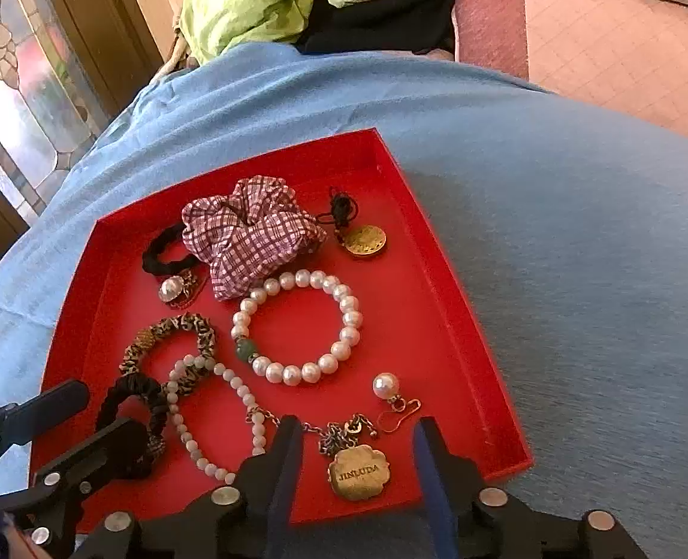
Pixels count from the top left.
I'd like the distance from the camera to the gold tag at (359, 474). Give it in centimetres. 13.2 centimeters.
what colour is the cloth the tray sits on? The cloth is blue.
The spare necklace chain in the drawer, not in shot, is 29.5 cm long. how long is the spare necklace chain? 29.5 cm
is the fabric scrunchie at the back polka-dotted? No, it has a checked pattern.
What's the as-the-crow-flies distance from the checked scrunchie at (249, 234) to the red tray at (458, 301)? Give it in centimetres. 11.4 centimeters.
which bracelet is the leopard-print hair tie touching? the one with small pale beads
